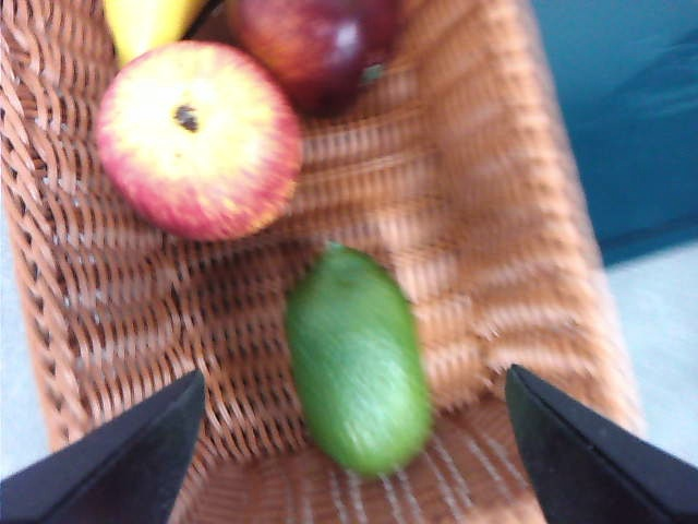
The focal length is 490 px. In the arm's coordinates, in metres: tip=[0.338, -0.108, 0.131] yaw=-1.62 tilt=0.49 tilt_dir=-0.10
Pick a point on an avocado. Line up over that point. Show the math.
Avocado: pixel (358, 377)
Going straight down, the gripper lands at: (357, 367)
Error right in the image ≈ 0.000 m
Error up in the image ≈ -0.003 m
Image right, in the arm's axes = (cos(yaw), sin(yaw)) = (cos(-1.62), sin(-1.62)) = (-0.049, -0.999)
Image up, in the arm's axes = (-sin(yaw), cos(yaw)) = (0.999, -0.049)
Move = error right · image right + error up · image up = 0.000 · (-0.049, -0.999) + (-0.003) · (0.999, -0.049) = (-0.003, 0.000) m
Goal = tip + move = (0.338, -0.108) + (-0.003, 0.000) = (0.335, -0.108) m
Distance to move = √((-0.003)² + 0.000²) = 0.003 m
Lined up before the move (within 0.02 m)? 0.003 < 0.02, so yes
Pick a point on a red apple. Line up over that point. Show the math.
Red apple: pixel (197, 140)
Going straight down, the gripper lands at: (357, 367)
Error right in the image ≈ -0.051 m
Error up in the image ≈ 0.074 m
Image right, in the arm's axes = (cos(yaw), sin(yaw)) = (cos(-1.62), sin(-1.62)) = (-0.049, -0.999)
Image up, in the arm's axes = (-sin(yaw), cos(yaw)) = (0.999, -0.049)
Move = error right · image right + error up · image up = -0.051 · (-0.049, -0.999) + 0.074 · (0.999, -0.049) = (0.076, 0.047) m
Goal = tip + move = (0.338, -0.108) + (0.076, 0.047) = (0.414, -0.061) m
Distance to move = √(0.076² + 0.047²) = 0.089 m
Lined up before the move (within 0.02 m)? 0.089 ≥ 0.02, so no
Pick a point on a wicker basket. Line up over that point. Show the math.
Wicker basket: pixel (513, 272)
Going straight down, the gripper lands at: (357, 367)
Error right in the image ≈ 0.064 m
Error up in the image ≈ 0.035 m
Image right, in the arm's axes = (cos(yaw), sin(yaw)) = (cos(-1.62), sin(-1.62)) = (-0.049, -0.999)
Image up, in the arm's axes = (-sin(yaw), cos(yaw)) = (0.999, -0.049)
Move = error right · image right + error up · image up = 0.064 · (-0.049, -0.999) + 0.035 · (0.999, -0.049) = (0.032, -0.066) m
Goal = tip + move = (0.338, -0.108) + (0.032, -0.066) = (0.370, -0.174) m
Distance to move = √(0.032² + (-0.066)²) = 0.073 m
Lined up before the move (within 0.02 m)? 0.073 ≥ 0.02, so no
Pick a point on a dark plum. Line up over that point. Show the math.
Dark plum: pixel (316, 43)
Going straight down, the gripper lands at: (357, 367)
Error right in the image ≈ -0.013 m
Error up in the image ≈ 0.116 m
Image right, in the arm's axes = (cos(yaw), sin(yaw)) = (cos(-1.62), sin(-1.62)) = (-0.049, -0.999)
Image up, in the arm's axes = (-sin(yaw), cos(yaw)) = (0.999, -0.049)
Move = error right · image right + error up · image up = -0.013 · (-0.049, -0.999) + 0.116 · (0.999, -0.049) = (0.117, 0.007) m
Goal = tip + move = (0.338, -0.108) + (0.117, 0.007) = (0.455, -0.101) m
Distance to move = √(0.117² + 0.007²) = 0.117 m
Lined up before the move (within 0.02 m)? 0.117 ≥ 0.02, so no
